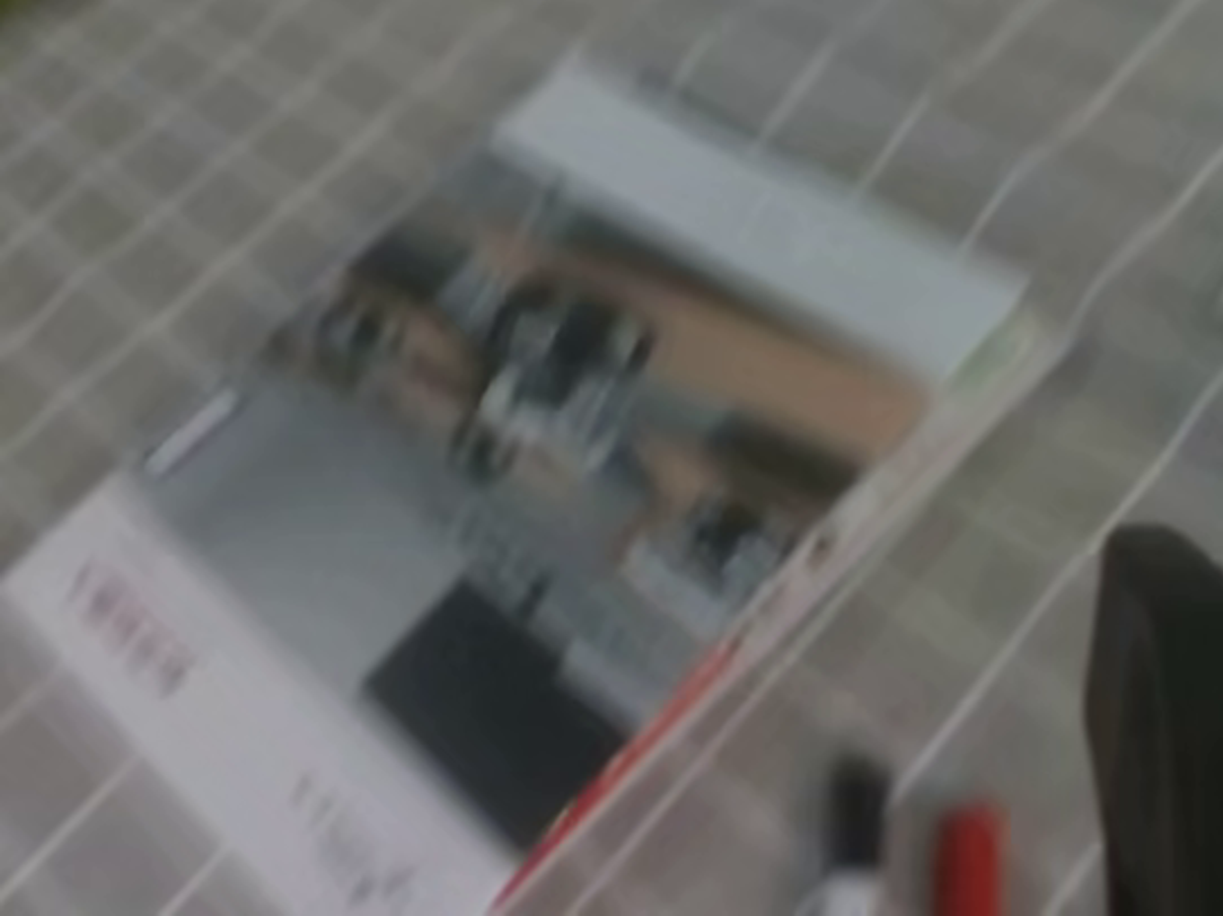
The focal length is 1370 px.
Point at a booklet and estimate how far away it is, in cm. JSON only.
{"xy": [569, 443], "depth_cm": 46.1}
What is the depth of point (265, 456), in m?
0.478
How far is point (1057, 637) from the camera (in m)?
0.411
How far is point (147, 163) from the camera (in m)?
0.613
